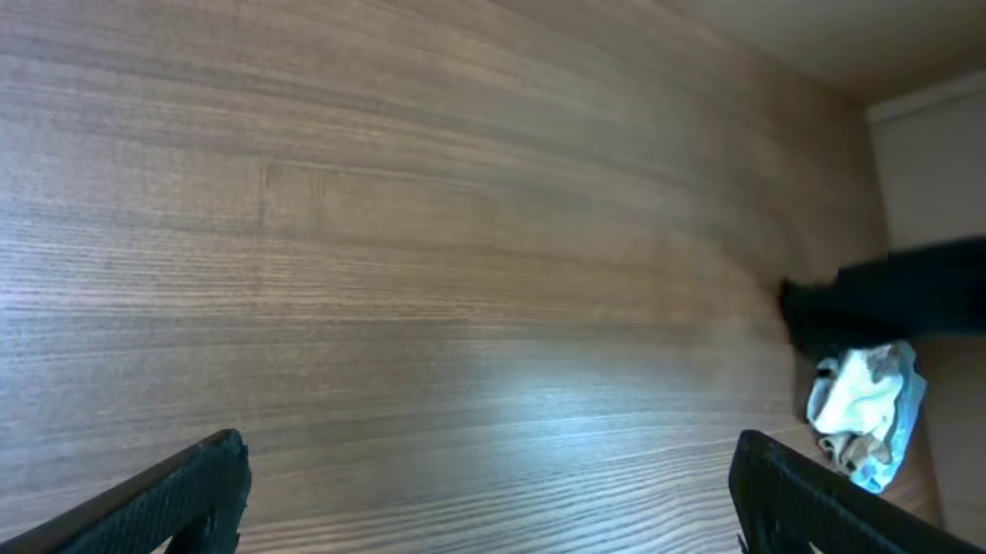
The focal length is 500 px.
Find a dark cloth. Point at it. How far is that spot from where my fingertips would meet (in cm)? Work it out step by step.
Where the fingertips would meet: at (489, 454), depth ~ 9.5 cm
Dark cloth: at (909, 294), depth ~ 51.1 cm
Ahead = object depth - fingertip depth = 51.1 - 9.5 = 41.6 cm
Right of the fingertips ~ 43.1 cm
Down from the fingertips ~ -1.6 cm
Distance = sqrt(ahead**2 + right**2 + down**2) = sqrt(41.6**2 + 43.1**2 + (-1.6)**2) = 59.9 cm
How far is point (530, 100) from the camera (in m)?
0.455
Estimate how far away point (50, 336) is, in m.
0.253
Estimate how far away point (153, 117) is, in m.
0.295
